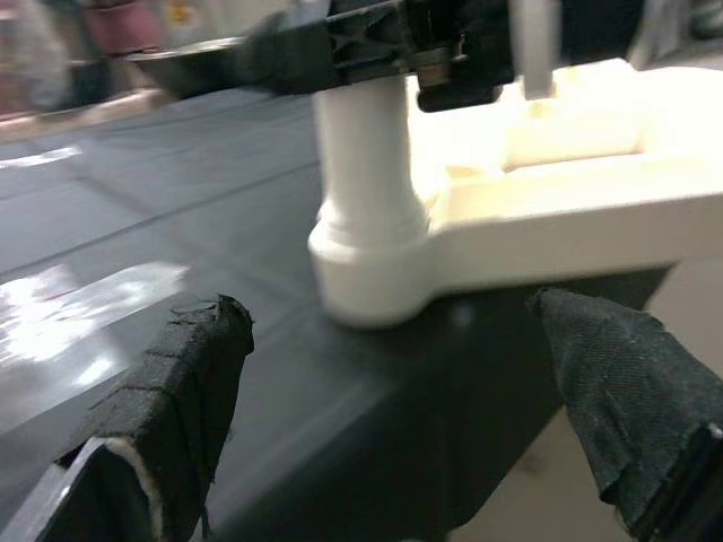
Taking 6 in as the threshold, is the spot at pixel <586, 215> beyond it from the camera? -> yes
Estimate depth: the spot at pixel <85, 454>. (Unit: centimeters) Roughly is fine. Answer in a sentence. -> The z-distance from the camera to the spot at pixel <85, 454> is 6 cm.
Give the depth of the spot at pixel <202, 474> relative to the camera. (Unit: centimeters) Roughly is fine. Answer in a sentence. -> In this image, the depth of the spot at pixel <202, 474> is roughly 8 cm.
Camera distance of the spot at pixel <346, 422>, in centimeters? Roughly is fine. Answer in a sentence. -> The z-distance from the camera to the spot at pixel <346, 422> is 18 cm.
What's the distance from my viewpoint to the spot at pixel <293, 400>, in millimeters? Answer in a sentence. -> Along the camera's viewing axis, the spot at pixel <293, 400> is 184 mm out.
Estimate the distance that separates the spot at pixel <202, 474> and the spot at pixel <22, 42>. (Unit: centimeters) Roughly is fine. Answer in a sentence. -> Taking depth into account, the spot at pixel <202, 474> and the spot at pixel <22, 42> are 129 cm apart.
